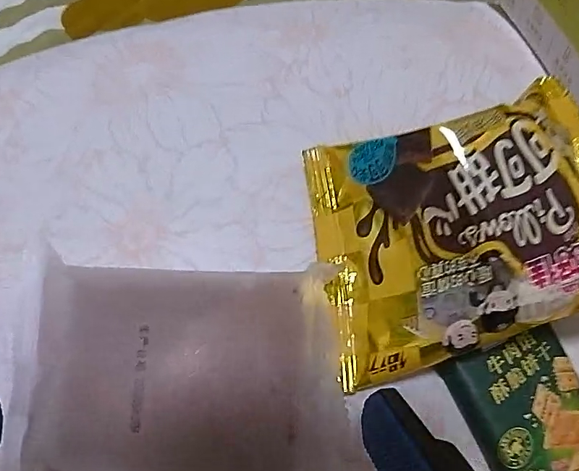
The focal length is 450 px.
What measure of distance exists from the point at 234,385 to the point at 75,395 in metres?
0.04

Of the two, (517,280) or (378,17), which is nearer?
(517,280)

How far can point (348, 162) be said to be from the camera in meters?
0.15

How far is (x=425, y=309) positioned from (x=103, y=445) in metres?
0.10

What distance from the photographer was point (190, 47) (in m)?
0.21

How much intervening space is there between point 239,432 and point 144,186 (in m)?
0.11

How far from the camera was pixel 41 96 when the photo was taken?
199 mm

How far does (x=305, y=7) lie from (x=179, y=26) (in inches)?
2.79

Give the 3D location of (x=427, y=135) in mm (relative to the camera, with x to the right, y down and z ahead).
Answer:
(43, -30, 128)

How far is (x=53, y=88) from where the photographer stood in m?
0.20

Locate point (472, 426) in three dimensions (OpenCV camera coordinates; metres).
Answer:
(0.065, 0.060, 0.130)

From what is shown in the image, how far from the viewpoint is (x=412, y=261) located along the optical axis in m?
0.13

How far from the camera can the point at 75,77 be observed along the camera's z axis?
8.04 inches

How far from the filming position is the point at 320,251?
0.497 feet

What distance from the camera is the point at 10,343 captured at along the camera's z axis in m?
0.14

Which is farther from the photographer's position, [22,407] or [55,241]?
[55,241]

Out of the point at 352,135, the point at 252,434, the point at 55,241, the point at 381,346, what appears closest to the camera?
the point at 252,434

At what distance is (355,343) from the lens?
131 mm

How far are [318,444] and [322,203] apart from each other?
0.08 m

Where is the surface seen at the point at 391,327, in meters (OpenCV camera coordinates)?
(0.031, 0.026, 0.127)

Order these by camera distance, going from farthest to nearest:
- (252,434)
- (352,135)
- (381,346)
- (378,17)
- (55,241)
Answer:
(378,17) > (352,135) > (55,241) > (381,346) > (252,434)

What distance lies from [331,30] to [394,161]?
11.8cm

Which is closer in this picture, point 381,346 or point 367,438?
point 367,438
